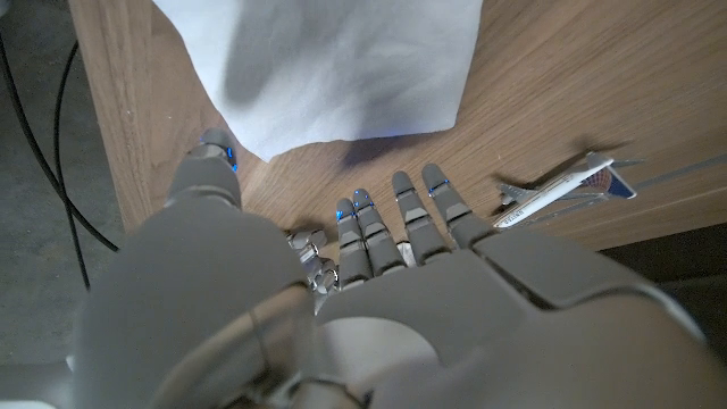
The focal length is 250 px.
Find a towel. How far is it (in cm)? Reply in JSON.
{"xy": [340, 68], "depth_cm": 14.5}
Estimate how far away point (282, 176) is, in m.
0.245
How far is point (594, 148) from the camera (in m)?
0.217
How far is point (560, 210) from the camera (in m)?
0.323
